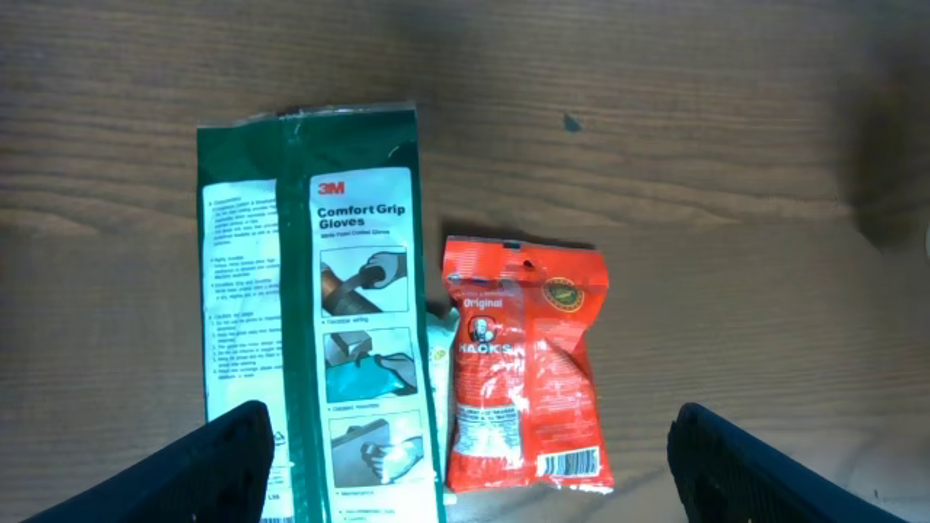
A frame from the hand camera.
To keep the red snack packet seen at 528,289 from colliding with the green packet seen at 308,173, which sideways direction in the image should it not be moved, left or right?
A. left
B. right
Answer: A
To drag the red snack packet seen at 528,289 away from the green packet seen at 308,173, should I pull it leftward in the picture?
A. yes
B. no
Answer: B
